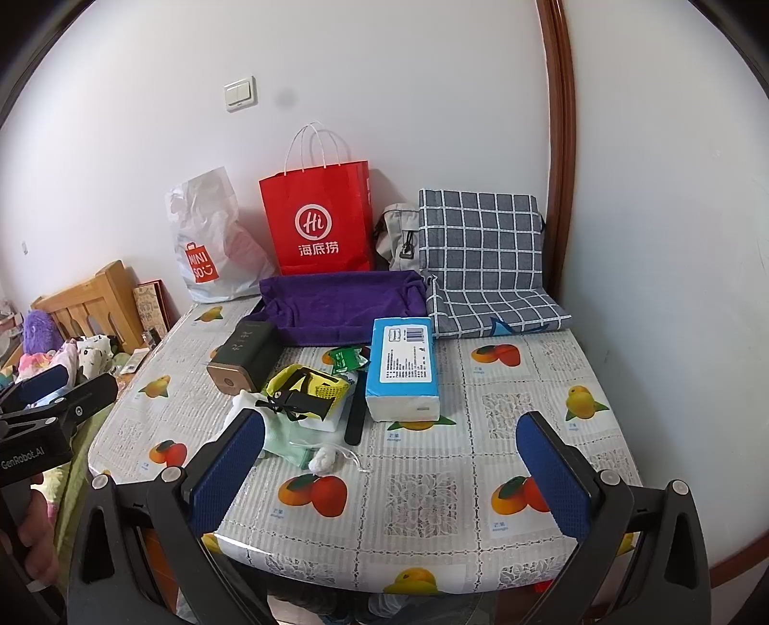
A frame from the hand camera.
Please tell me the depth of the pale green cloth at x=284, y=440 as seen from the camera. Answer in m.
0.335 metres
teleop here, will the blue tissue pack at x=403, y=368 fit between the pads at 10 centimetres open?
Yes
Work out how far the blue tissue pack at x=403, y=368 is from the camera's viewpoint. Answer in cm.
37.8 centimetres
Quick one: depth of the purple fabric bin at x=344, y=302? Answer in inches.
24.3 inches
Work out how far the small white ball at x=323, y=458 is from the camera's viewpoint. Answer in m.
0.315 metres
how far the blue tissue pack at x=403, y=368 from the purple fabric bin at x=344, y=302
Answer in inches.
11.2 inches
